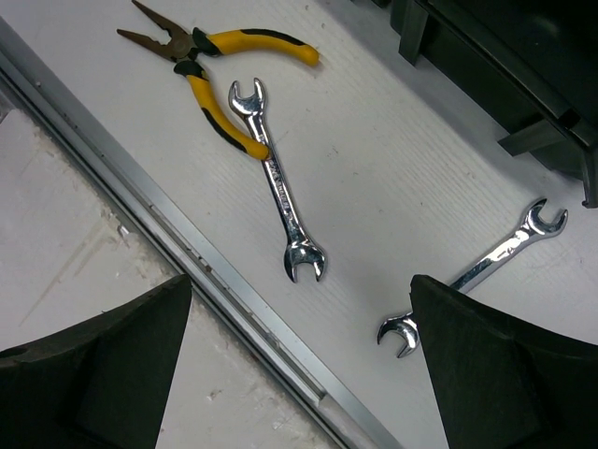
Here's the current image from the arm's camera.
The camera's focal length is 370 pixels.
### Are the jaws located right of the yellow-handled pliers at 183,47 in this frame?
Yes.

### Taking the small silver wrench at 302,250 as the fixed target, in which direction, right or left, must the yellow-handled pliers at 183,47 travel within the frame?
Right.

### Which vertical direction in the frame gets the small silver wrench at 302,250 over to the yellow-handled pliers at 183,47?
Up.

